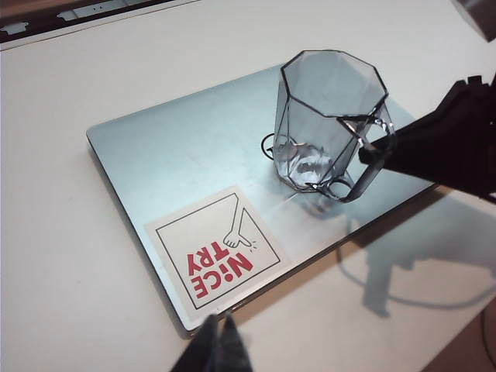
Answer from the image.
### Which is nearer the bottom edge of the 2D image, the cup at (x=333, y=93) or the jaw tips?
the jaw tips

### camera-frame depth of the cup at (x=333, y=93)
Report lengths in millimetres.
299 mm

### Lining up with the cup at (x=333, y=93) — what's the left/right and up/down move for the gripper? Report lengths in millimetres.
74 mm right, then 4 mm up

